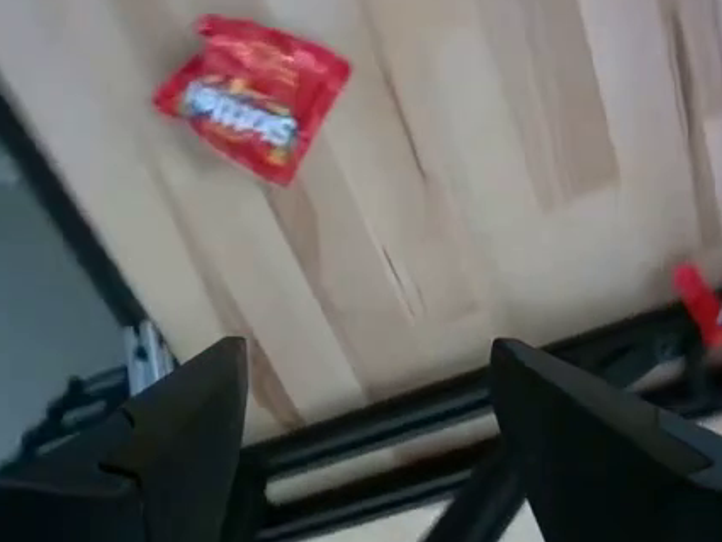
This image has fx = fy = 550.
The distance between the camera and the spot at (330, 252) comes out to 31.1 centimeters.
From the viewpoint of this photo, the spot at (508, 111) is 28.1 centimeters away.
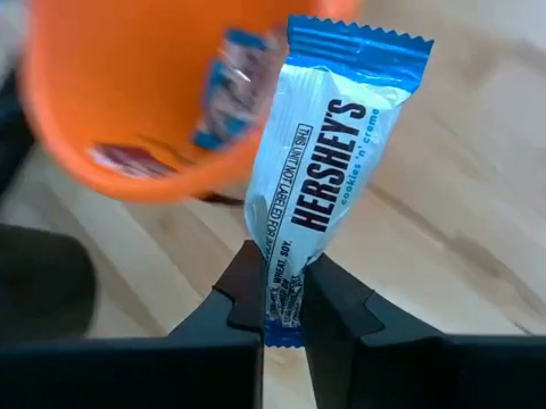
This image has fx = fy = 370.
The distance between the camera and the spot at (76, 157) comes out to 16.3 centimeters.
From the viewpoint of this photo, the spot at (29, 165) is 37.5 centimeters away.
